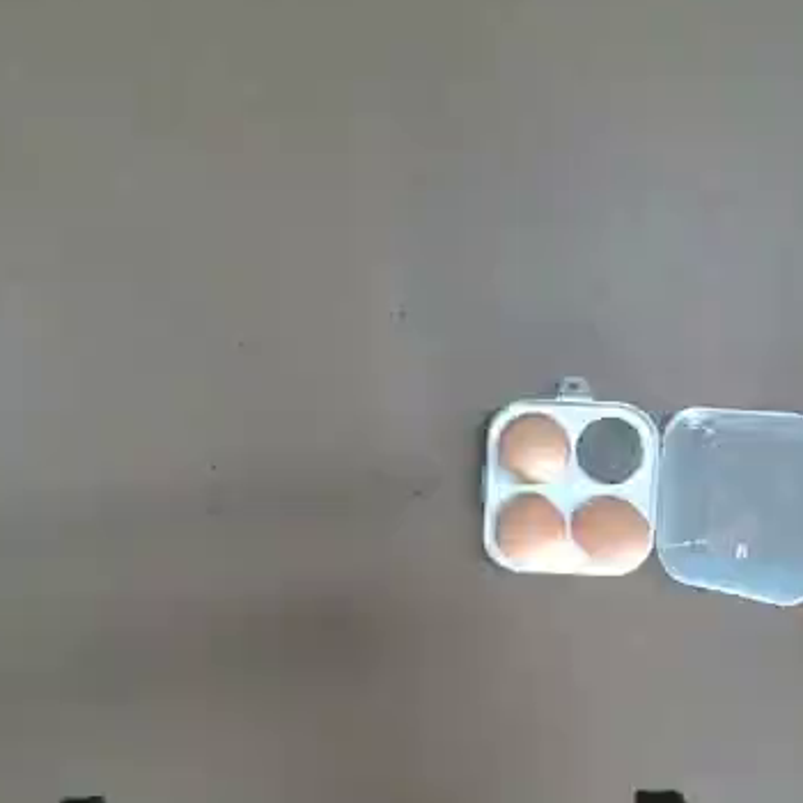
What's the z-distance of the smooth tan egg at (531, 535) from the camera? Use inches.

Around 20.7 inches.

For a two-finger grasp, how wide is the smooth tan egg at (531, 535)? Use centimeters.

Close to 4.1 centimeters.

